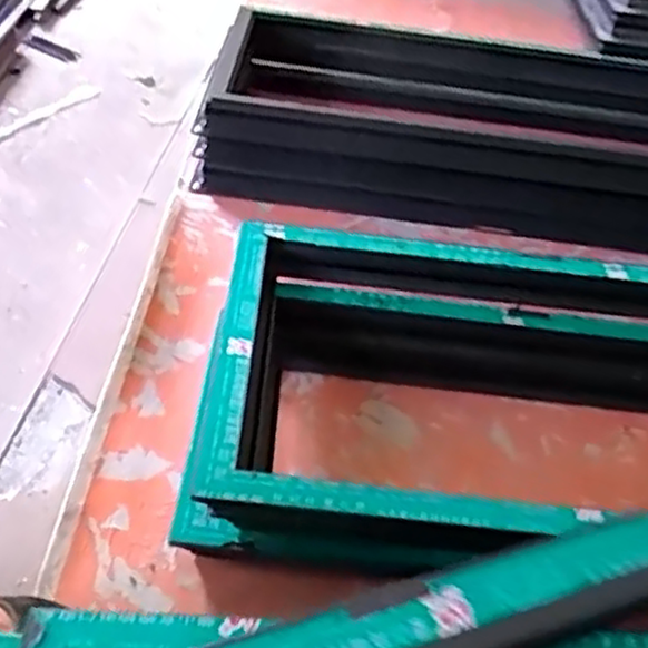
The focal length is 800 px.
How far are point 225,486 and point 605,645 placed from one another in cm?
42.5

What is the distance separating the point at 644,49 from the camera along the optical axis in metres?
2.649

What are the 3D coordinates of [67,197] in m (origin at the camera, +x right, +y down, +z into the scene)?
(-0.539, -0.256, 1.700)

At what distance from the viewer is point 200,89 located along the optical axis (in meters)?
2.109

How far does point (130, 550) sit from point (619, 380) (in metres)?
0.824

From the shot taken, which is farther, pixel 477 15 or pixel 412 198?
pixel 477 15

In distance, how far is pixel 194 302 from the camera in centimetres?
141.4

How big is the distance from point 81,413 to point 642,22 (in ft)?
7.318

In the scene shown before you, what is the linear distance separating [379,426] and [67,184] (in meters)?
0.922

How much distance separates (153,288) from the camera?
140.9 cm

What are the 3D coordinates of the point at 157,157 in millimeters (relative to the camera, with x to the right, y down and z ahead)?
(-376, -361, 1839)

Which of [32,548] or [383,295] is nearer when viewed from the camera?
[32,548]

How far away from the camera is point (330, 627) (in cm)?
54.1

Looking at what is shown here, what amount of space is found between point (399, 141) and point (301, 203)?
0.756 feet

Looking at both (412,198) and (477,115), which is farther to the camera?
(477,115)

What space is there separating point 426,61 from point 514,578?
1.729 metres

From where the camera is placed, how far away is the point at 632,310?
134.0 centimetres

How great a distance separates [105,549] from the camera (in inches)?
40.06

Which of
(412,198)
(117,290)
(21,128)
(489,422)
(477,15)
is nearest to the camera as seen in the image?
(489,422)

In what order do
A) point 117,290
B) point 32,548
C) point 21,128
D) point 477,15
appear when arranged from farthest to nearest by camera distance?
1. point 477,15
2. point 21,128
3. point 117,290
4. point 32,548

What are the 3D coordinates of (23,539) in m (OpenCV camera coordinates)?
(-0.402, 0.287, 1.019)

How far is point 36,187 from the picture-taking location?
1.731m

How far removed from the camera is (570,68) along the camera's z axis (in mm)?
2062
